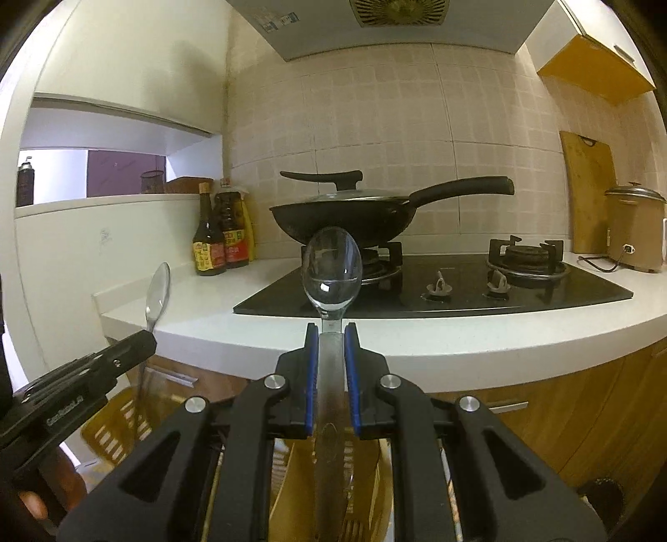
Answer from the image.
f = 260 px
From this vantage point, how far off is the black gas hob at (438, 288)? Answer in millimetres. 351 mm
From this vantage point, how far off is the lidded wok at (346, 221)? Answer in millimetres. 433 mm
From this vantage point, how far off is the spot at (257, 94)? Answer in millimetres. 787 mm
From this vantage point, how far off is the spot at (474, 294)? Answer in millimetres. 353 mm
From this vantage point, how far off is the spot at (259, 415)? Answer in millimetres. 64 mm
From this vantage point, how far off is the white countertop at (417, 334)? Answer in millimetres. 276 mm
